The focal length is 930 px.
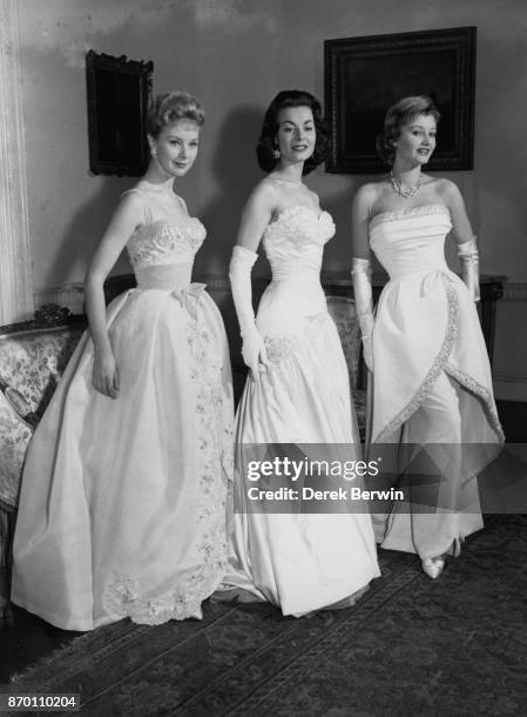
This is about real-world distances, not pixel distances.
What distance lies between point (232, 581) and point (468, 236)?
1730 millimetres

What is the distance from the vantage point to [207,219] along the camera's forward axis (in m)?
6.11

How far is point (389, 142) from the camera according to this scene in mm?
3807

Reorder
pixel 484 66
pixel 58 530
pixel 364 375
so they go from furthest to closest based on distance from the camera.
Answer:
pixel 484 66 > pixel 364 375 > pixel 58 530

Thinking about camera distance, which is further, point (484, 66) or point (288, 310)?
point (484, 66)

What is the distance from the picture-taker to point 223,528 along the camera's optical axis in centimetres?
346

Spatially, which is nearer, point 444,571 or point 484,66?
point 444,571

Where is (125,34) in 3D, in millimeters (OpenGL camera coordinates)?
(-779, 1819, -5238)

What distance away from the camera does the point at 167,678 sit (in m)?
2.89

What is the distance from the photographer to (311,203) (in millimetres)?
3584

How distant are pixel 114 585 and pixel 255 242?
4.42 ft

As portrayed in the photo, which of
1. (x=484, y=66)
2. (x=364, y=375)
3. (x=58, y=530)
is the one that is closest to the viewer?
(x=58, y=530)

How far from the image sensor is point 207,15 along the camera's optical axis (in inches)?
231

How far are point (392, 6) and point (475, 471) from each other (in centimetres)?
311

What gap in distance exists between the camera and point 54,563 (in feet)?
10.8

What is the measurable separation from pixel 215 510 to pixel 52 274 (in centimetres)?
202

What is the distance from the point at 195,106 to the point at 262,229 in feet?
1.67

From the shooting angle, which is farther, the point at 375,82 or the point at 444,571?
the point at 375,82

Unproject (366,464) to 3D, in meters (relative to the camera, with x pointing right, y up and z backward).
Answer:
(0.45, -0.46, -4.02)

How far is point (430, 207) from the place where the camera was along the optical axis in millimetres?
3770

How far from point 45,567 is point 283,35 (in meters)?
3.95

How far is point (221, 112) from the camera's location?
601 cm

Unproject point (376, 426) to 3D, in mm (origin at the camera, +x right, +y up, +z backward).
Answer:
(464, -278, -3836)
